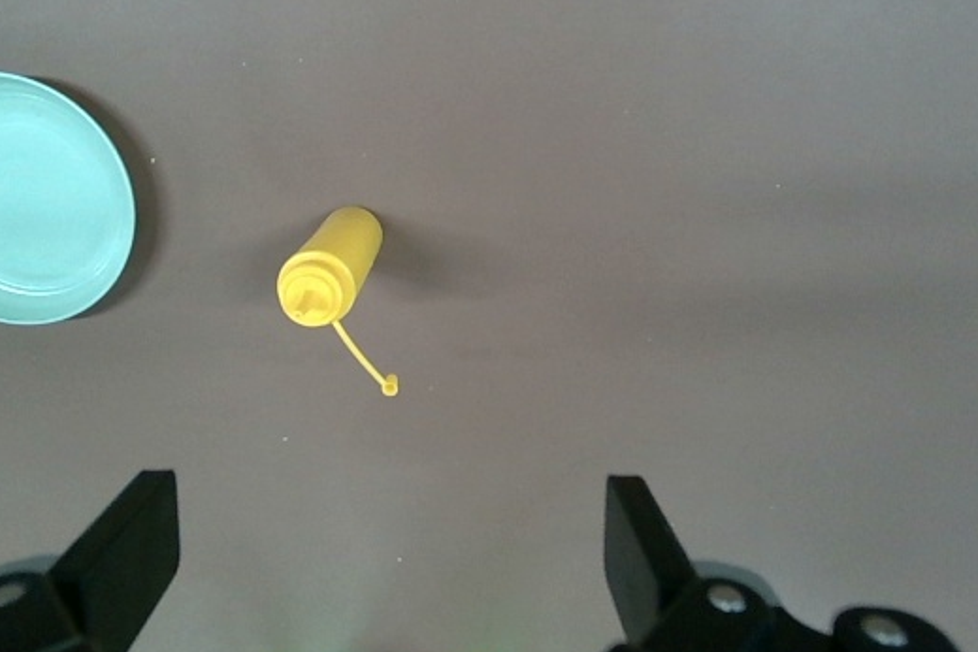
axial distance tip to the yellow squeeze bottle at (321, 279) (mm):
266
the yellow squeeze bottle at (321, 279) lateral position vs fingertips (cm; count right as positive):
-6.0
